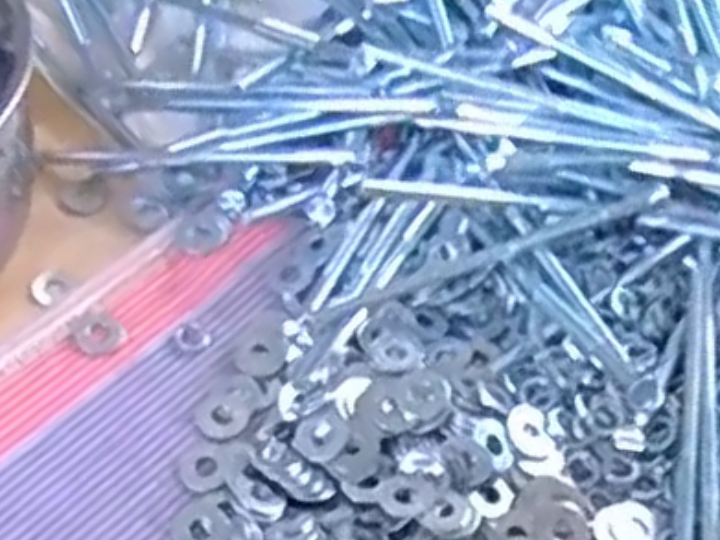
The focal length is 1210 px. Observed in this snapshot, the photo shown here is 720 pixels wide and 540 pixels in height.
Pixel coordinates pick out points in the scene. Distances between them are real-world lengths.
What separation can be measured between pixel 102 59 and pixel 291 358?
0.640ft

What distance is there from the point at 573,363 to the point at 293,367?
102mm

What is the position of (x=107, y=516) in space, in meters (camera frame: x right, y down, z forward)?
(-0.083, 0.081, 0.391)

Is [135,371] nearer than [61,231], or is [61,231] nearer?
[135,371]

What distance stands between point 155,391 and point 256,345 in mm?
41

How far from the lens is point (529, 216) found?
1.575 feet

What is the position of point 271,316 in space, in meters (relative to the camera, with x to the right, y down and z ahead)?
(-0.033, 0.018, 0.454)

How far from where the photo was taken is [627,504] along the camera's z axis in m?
0.414

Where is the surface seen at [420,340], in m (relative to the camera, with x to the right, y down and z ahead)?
(0.023, 0.026, 0.451)

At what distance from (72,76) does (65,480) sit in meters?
0.217

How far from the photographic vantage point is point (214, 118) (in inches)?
20.72

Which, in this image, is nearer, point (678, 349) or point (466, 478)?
point (466, 478)

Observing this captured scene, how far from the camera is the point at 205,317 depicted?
0.455m

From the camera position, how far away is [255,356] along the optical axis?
0.440 metres

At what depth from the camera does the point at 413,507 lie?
397mm

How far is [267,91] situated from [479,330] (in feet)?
0.458

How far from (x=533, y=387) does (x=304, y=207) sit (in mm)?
116

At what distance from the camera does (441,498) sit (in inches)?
15.70

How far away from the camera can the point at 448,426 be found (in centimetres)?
41.2

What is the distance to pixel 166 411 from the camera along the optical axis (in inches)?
16.65

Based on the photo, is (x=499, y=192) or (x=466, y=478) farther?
(x=499, y=192)
